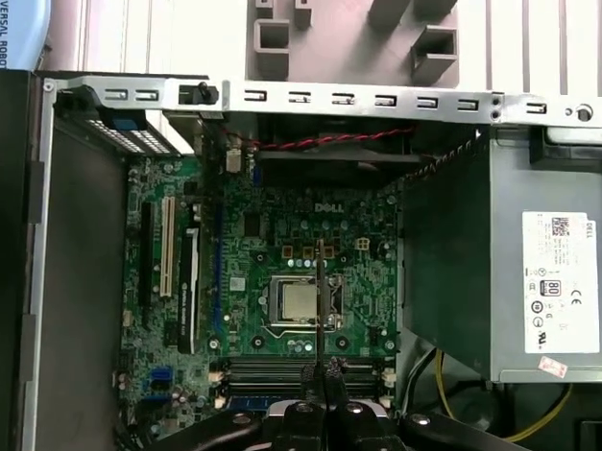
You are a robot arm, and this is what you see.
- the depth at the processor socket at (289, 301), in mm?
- Close to 335 millimeters.
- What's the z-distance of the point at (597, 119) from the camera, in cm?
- It's about 20.3 centimeters away.
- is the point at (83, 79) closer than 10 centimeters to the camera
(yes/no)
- no
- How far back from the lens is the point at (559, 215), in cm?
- Somewhere near 21.2 centimeters.
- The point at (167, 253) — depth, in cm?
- Maybe 32.2 centimeters.
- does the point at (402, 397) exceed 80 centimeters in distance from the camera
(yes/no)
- no
